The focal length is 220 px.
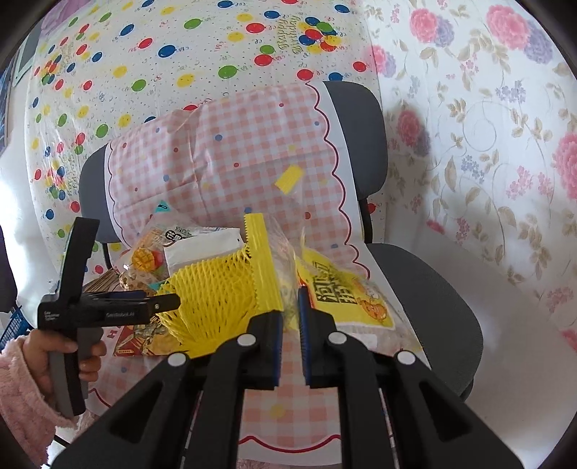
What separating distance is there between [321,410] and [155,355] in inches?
7.84

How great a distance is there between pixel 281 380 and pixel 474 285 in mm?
503

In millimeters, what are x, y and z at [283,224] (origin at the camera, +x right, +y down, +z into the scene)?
(-9, -38, 447)

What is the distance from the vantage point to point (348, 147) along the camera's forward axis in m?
0.39

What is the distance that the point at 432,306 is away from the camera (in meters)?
0.23

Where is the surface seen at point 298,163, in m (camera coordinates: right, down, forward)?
(0.020, -0.153, 0.406)

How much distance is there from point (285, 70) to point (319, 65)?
10.6cm

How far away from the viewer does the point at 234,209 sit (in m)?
0.43

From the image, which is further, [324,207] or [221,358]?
[324,207]

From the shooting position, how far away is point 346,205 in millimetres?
424

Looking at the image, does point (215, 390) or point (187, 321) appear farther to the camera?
point (187, 321)

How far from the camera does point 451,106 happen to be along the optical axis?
1.083 feet

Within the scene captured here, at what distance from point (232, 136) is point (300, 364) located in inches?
15.88

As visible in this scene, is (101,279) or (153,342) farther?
(101,279)

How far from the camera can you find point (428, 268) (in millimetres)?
303

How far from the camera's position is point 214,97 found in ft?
1.62

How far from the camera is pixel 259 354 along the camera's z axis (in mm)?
73
